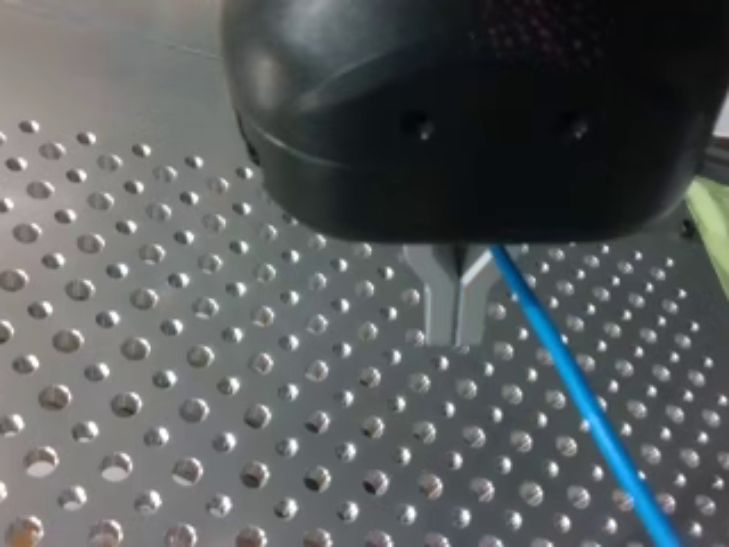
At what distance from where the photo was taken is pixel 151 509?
0.205m

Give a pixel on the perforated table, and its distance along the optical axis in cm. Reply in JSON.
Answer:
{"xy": [144, 399], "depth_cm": 22.1}

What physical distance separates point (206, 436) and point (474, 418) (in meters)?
0.098

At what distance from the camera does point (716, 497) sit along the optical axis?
27.1 centimetres

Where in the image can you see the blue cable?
(579,395)

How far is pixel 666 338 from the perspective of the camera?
0.318m

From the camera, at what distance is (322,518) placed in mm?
216

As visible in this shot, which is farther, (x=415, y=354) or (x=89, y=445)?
(x=415, y=354)

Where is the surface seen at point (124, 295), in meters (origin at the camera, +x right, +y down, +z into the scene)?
(-0.081, 0.007, 0.241)

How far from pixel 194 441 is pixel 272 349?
0.140 feet

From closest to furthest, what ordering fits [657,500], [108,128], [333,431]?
[333,431] → [657,500] → [108,128]

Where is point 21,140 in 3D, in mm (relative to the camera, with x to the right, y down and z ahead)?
(-126, -49, 266)

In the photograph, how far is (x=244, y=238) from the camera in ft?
0.892

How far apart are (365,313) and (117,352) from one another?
0.296 ft

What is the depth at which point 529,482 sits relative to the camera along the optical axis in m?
0.247

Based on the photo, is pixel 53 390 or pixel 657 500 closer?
pixel 53 390

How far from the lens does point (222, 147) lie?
0.975 feet

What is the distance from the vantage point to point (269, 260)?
26.9 centimetres

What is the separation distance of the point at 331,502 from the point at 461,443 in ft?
0.180
